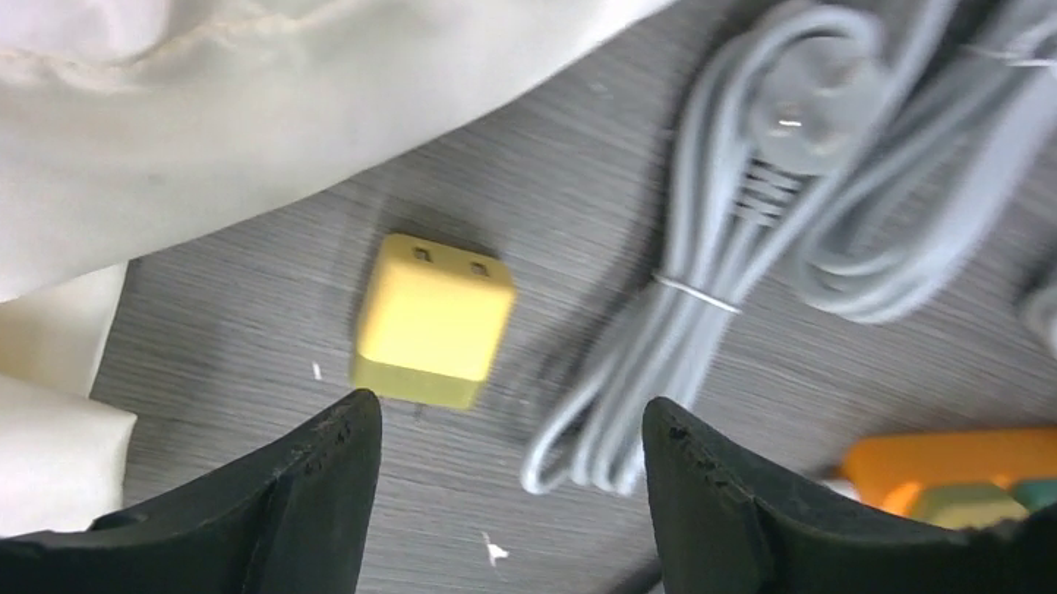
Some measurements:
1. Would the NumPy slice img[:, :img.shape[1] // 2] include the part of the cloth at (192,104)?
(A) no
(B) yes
B
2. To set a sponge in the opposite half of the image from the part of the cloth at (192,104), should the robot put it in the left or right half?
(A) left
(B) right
B
